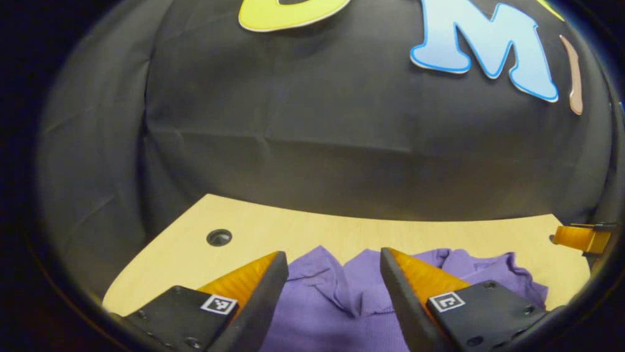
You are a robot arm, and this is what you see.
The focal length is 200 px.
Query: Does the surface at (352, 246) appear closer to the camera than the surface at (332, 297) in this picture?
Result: no
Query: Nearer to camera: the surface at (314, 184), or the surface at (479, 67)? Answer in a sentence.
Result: It looks like the surface at (479, 67) is nearer.
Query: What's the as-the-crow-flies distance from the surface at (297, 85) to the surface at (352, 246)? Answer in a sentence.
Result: I'd say 15.1 inches.
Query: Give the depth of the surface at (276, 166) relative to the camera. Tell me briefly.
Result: Estimated at 18.6 inches.
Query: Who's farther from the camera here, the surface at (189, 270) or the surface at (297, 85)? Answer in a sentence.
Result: The farther one is the surface at (297, 85).
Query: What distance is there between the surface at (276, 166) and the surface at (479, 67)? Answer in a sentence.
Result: The distance is about 20.1 inches.
